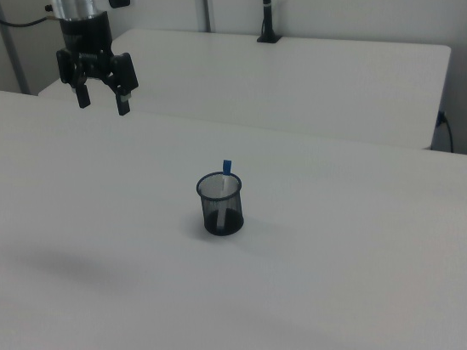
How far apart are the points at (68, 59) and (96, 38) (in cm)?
9.9
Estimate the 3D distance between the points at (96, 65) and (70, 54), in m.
0.07
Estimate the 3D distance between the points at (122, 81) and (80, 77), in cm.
9.4
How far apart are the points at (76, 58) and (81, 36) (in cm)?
6.7
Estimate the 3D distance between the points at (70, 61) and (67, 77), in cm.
3.0
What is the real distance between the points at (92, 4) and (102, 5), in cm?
1.6
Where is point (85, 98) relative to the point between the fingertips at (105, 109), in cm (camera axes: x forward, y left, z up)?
1.7, 3.7, 2.1
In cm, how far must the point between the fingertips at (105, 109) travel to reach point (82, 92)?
5.2
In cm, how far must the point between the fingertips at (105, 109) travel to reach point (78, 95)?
5.2
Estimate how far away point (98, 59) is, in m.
0.83
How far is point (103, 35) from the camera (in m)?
0.81
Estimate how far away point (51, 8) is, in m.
0.80
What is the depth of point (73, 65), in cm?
89.3
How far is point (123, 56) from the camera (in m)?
0.81
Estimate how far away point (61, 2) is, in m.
0.76
